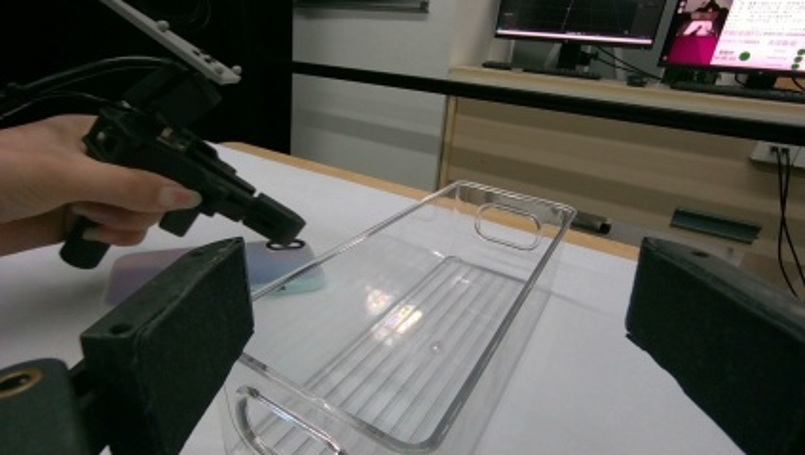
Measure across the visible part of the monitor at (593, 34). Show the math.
Real span: about 56.7 cm
Edges: (496, 34), (655, 34)
Apparent span = 655 - 496 = 159 px
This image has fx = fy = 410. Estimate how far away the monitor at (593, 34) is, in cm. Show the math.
Distance from the camera = focal length * real span / apparent span = 410 * 56.7 / 159 = 146.2 cm
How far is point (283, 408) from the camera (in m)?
0.127
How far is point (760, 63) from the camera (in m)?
1.307
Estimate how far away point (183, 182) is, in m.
0.249
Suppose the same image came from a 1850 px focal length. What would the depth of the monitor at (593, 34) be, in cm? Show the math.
Distance from the camera = focal length * real span / apparent span = 1850 * 56.7 / 159 = 659.7 cm
